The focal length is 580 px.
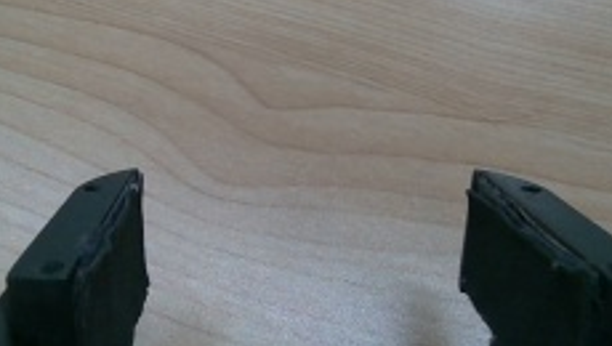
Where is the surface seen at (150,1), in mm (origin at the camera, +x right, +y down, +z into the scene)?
(-47, -52, 171)

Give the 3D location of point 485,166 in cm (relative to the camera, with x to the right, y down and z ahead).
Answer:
(4.3, -0.2, 14.5)

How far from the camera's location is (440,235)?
13.6cm

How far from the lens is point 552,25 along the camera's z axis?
0.167m

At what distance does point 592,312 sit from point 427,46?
0.107 m

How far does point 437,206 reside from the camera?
13.9 cm

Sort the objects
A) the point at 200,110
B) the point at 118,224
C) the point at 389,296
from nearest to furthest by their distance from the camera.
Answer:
the point at 118,224 → the point at 389,296 → the point at 200,110

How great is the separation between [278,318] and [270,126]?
0.050 metres

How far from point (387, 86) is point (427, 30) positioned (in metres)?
0.023

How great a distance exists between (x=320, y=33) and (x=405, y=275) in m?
0.073

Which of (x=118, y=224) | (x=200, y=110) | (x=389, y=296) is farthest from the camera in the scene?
(x=200, y=110)

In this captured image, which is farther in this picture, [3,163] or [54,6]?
[54,6]

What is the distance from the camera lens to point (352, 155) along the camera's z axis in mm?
145

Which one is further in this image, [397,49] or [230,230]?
[397,49]

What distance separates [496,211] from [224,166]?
74 millimetres

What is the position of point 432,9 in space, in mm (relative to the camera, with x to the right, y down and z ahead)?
(36, -47, 170)

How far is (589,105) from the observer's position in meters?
0.154

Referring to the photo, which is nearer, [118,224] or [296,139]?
[118,224]

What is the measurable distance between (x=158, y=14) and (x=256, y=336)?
0.325 feet

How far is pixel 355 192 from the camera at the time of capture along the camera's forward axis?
140 mm

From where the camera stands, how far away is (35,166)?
14.2 centimetres

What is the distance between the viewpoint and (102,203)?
0.082m

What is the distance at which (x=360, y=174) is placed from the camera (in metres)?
0.143
